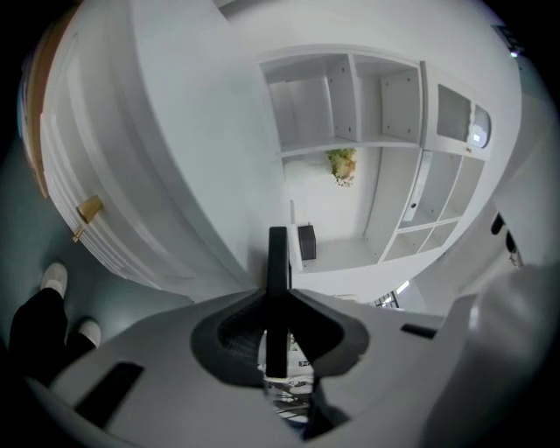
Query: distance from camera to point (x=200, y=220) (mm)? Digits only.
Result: 66
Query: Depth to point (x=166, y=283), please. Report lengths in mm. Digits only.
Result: 149
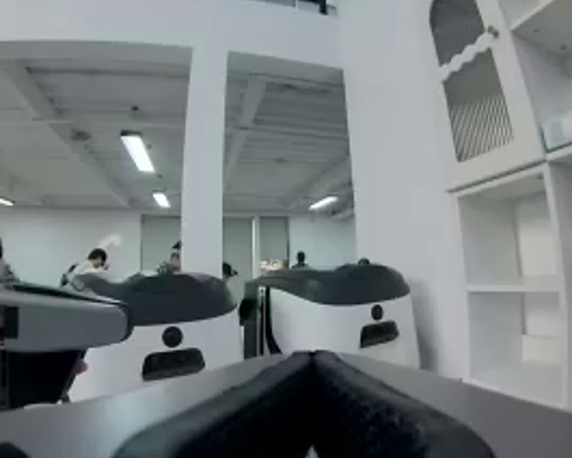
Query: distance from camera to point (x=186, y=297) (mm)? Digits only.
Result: 874
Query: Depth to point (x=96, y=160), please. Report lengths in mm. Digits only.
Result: 3902
